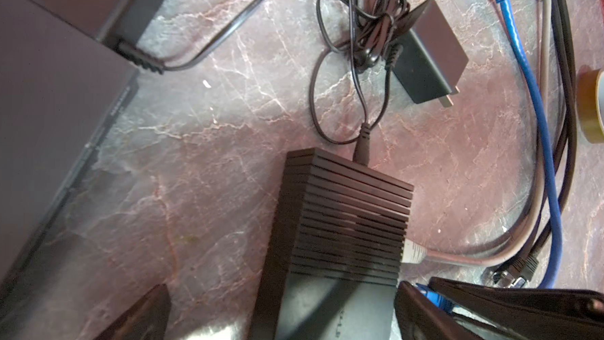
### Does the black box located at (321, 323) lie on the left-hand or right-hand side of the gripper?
right

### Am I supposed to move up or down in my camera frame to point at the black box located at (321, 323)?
down

